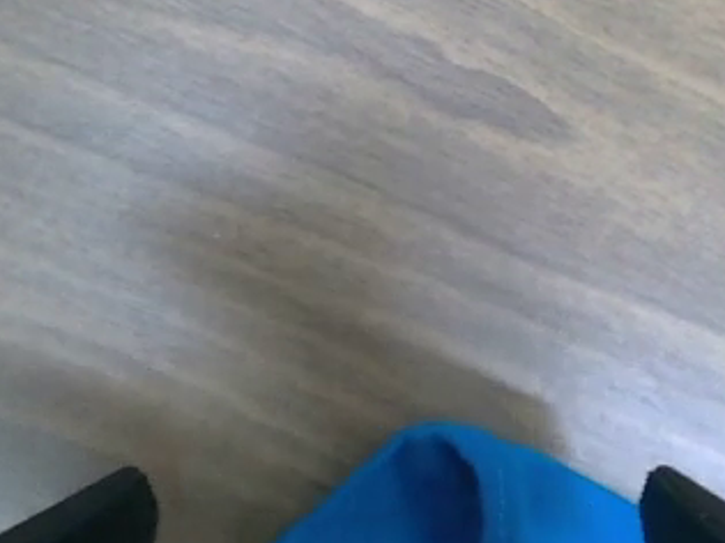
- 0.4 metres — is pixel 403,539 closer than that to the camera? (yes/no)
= yes
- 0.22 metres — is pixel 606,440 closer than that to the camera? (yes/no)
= yes
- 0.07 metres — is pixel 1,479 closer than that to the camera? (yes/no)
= no
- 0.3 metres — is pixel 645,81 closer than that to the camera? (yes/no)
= yes
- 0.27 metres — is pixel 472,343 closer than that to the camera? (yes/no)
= yes
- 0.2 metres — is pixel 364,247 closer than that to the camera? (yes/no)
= yes
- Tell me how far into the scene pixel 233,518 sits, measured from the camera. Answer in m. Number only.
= 0.163
